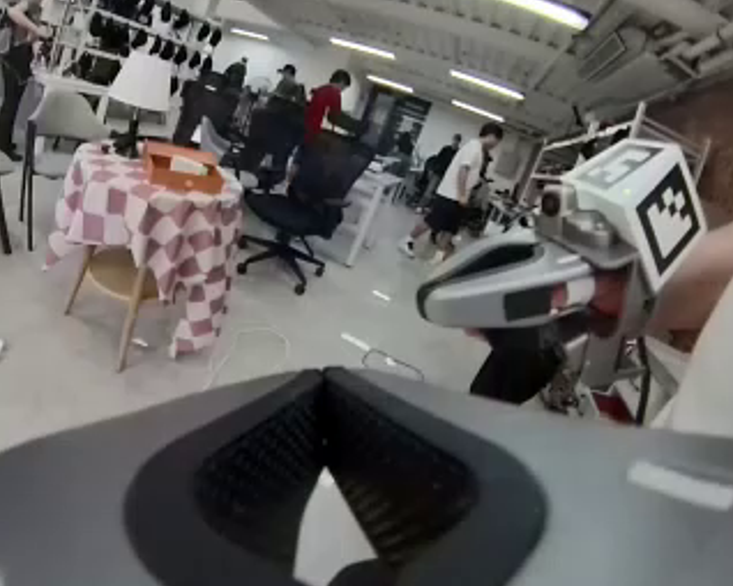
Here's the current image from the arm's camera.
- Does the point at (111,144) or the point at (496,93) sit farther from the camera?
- The point at (496,93).
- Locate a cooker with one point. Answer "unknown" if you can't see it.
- unknown
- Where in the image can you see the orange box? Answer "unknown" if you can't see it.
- (178,164)
